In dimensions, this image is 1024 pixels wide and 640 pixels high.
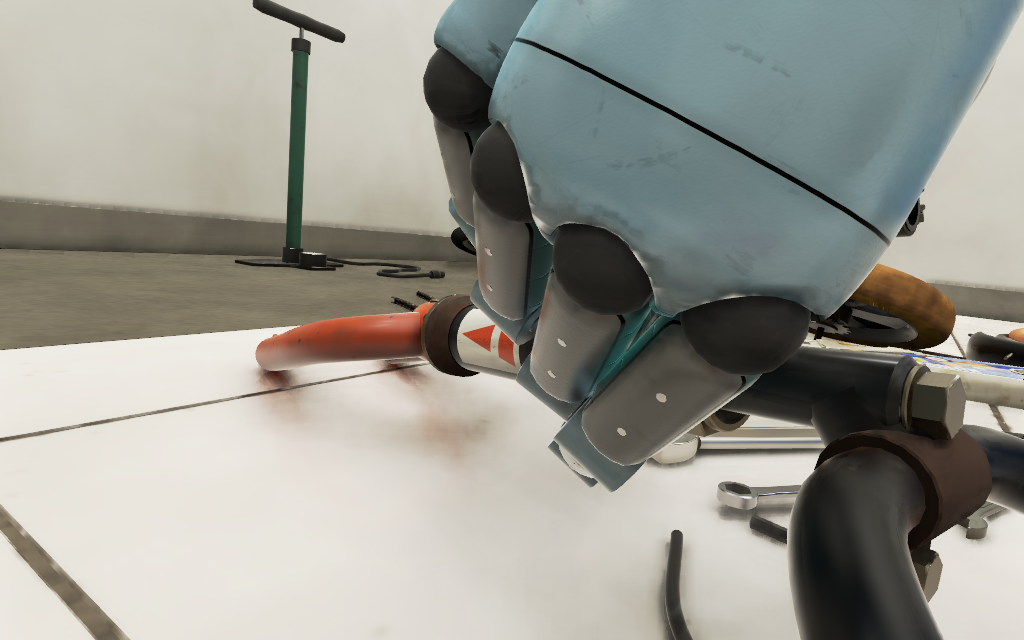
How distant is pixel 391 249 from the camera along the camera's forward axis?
1895 millimetres

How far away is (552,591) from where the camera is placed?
18.8 centimetres

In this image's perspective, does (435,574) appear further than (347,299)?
No

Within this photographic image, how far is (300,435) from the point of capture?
30.2 cm

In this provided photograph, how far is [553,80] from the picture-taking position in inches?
3.71

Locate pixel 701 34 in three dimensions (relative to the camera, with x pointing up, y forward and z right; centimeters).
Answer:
(4.2, 8.6, 2.8)

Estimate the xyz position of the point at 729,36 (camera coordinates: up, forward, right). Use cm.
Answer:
(4.2, 8.5, 3.2)

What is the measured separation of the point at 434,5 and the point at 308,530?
2.02 m

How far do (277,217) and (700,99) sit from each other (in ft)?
5.35

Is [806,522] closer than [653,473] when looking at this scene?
Yes

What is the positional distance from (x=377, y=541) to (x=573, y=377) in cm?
12.0

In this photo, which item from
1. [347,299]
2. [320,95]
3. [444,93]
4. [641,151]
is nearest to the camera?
[641,151]

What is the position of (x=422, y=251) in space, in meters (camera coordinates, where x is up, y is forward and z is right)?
(0.238, 2.014, -0.311)

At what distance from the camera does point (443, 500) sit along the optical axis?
0.801 ft

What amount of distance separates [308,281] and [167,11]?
0.76 m

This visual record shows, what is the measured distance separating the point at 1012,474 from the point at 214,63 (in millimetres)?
1604

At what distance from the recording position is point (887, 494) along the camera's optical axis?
109 mm

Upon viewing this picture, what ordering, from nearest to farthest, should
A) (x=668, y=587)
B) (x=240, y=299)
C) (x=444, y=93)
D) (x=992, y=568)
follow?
1. (x=444, y=93)
2. (x=668, y=587)
3. (x=992, y=568)
4. (x=240, y=299)

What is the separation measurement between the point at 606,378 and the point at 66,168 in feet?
4.66

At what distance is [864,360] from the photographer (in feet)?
0.46

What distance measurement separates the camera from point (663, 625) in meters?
0.18

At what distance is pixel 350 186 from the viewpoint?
68.31 inches
